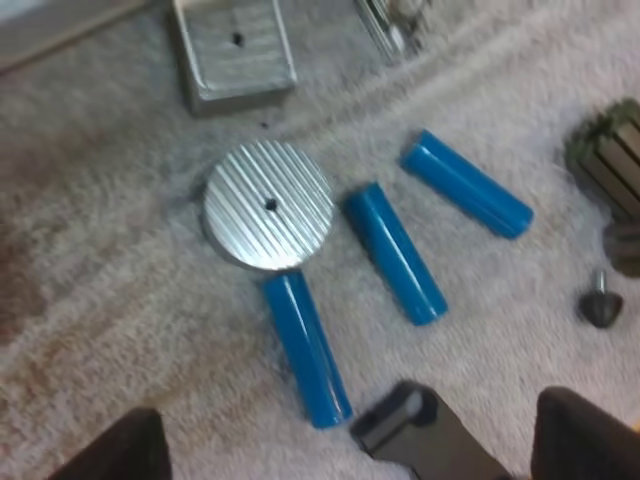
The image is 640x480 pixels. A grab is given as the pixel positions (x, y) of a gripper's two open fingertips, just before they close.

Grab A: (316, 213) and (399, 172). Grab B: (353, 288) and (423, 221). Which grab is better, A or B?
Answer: B

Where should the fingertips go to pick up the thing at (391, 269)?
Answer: [[353, 278], [425, 233]]

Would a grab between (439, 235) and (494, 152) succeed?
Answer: Yes

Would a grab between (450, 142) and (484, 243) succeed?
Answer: No

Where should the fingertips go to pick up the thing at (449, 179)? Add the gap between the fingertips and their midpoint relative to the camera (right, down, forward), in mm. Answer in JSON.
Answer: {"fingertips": [[440, 224], [481, 154]], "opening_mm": 39, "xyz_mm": [60, -29, 282]}

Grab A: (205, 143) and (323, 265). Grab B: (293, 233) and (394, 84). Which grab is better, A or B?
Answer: A

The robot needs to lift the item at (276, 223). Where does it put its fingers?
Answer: [[197, 287], [320, 137]]

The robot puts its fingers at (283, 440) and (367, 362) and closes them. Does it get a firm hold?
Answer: Yes

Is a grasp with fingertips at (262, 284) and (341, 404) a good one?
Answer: No

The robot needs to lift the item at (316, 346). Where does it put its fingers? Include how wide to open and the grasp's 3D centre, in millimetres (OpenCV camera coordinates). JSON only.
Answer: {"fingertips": [[258, 366], [346, 330]], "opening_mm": 40, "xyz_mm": [-12, 41, 257]}

